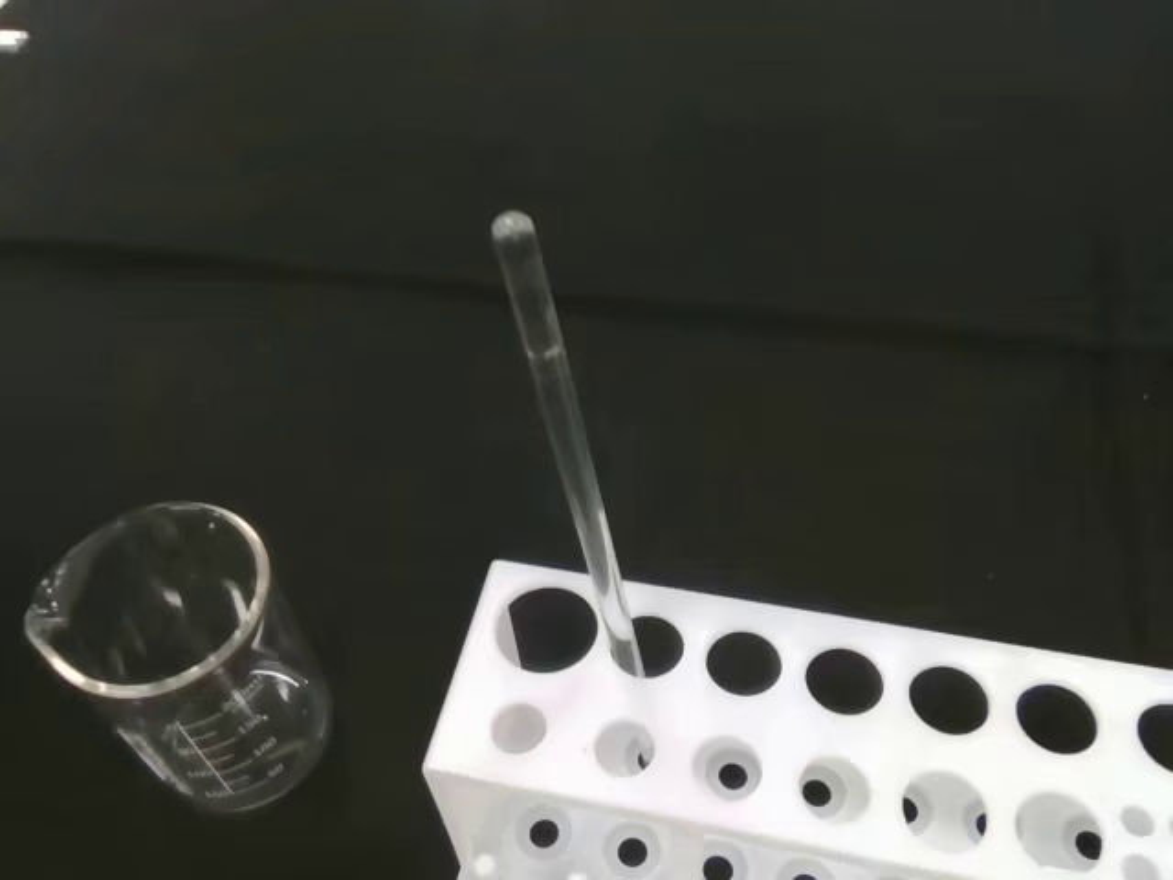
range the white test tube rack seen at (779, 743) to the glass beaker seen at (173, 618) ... 20.9 centimeters
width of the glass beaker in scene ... 6.6 centimeters
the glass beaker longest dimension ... 11.1 centimeters
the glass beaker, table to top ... 9.5 centimeters
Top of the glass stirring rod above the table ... 24.6 centimeters
